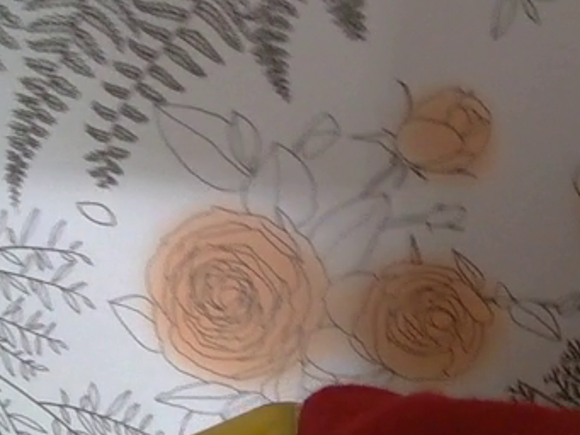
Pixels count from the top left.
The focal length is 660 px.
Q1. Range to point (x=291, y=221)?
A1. Approximately 142 millimetres.

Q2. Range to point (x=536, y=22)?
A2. Approximately 126 millimetres.

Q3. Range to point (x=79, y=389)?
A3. Approximately 158 millimetres.

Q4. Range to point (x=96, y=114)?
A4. Approximately 145 millimetres.

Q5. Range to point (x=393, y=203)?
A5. Approximately 137 millimetres.

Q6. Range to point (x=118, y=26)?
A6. Approximately 141 millimetres.

